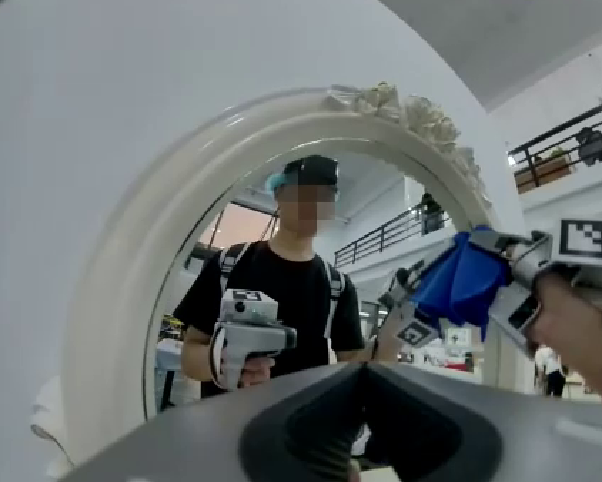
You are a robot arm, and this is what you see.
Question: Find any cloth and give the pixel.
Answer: (464, 278)

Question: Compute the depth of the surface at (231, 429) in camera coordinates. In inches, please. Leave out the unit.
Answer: 2.0

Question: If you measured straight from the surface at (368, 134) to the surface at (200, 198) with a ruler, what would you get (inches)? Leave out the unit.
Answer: 7.9

